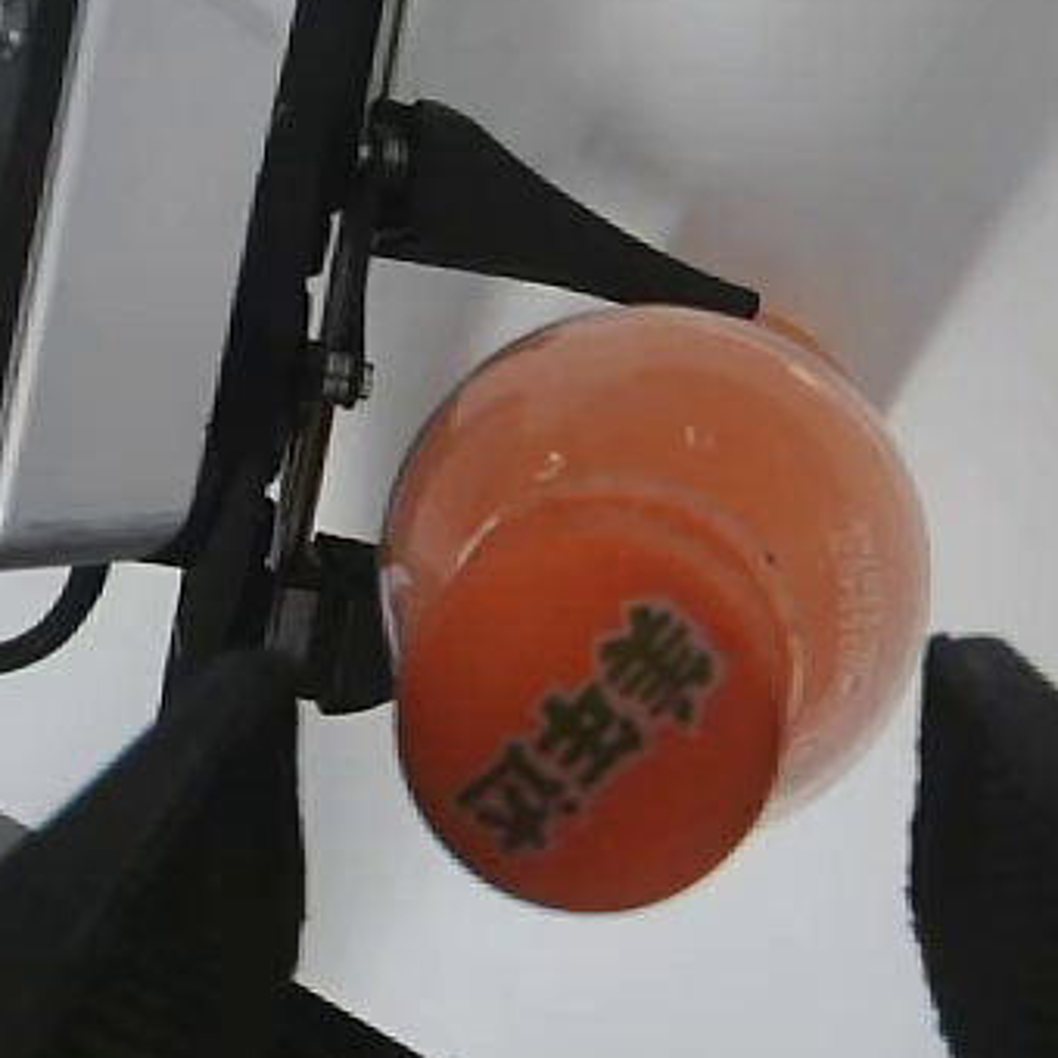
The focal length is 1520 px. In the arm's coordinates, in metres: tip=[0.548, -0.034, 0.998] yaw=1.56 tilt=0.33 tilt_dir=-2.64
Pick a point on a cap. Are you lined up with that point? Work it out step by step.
Cap: at (614, 717)
Going straight down, the gripper lands at: (612, 764)
Offset right in the image ≈ 0.002 m
Offset up in the image ≈ 0.008 m
Image right, in the arm's axes = (cos(yaw), sin(yaw)) = (cos(1.56), sin(1.56)) = (0.011, 1.000)
Image up, in the arm's axes = (-sin(yaw), cos(yaw)) = (-1.000, 0.011)
Move = offset right × image right + offset up × image up = 0.002 × (0.011, 1.000) + 0.008 × (-1.000, 0.011) = (-0.008, 0.002) m
Target = tip + move = (0.548, -0.034) + (-0.008, 0.002) = (0.540, -0.032) m
Distance to move = √((-0.008)² + 0.002²) = 0.008 m
Lined up (within 0.02 m)? 0.008 < 0.02, so yes
